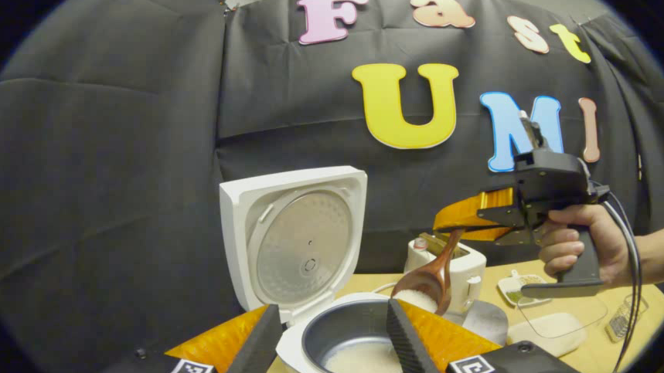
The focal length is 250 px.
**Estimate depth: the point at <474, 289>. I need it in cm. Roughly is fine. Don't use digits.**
Forty-nine centimetres.

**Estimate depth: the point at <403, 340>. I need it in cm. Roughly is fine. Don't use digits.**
Ten centimetres.

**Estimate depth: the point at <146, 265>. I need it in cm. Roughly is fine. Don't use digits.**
Fifty centimetres.

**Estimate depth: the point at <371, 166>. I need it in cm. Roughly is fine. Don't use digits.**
Seventy-nine centimetres.

